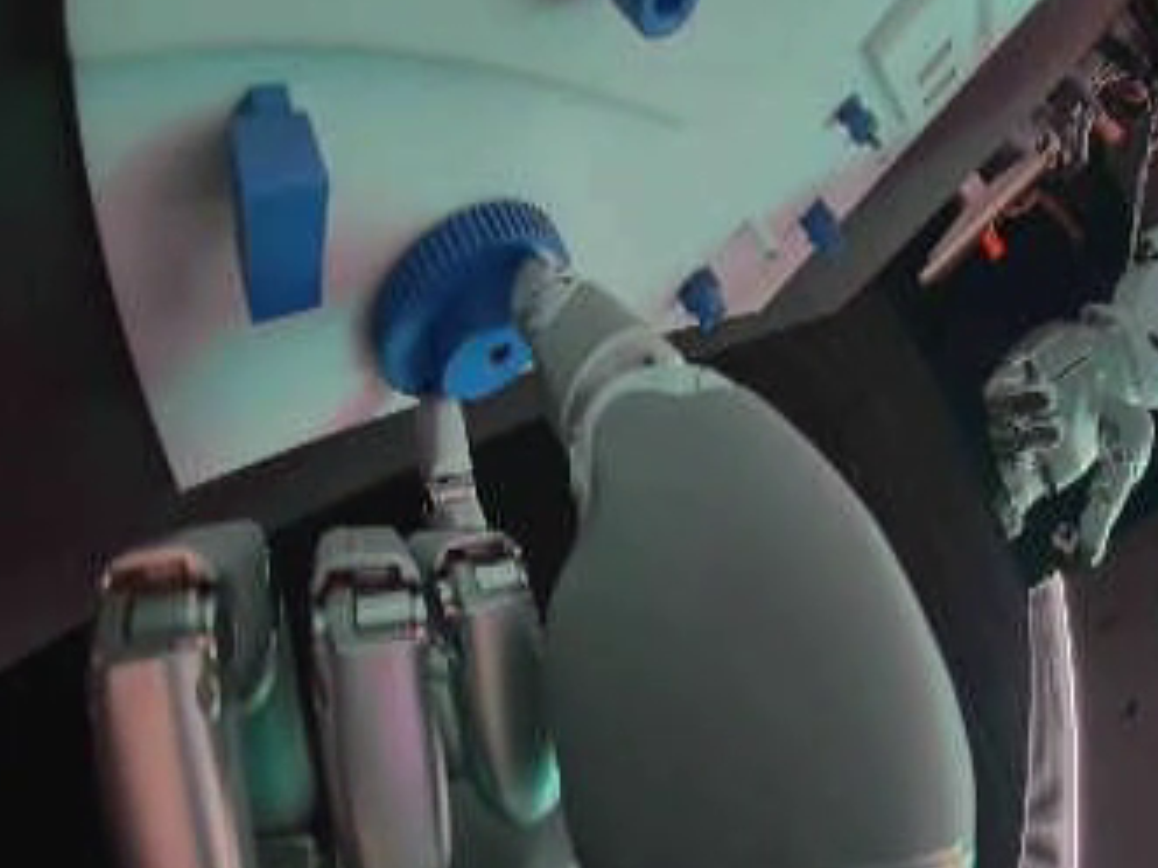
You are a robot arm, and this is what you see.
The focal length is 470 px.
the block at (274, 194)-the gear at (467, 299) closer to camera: block
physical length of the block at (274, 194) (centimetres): 3.0
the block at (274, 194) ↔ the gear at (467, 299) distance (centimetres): 6.9
